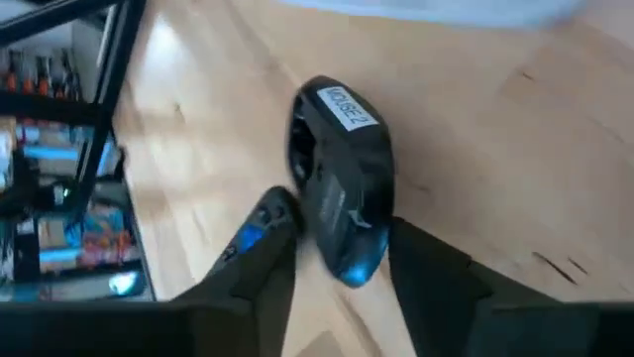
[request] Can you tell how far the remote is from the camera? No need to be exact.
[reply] 209 mm
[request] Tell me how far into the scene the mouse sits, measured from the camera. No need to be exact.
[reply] 119 mm
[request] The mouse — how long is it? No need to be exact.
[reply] 92 mm
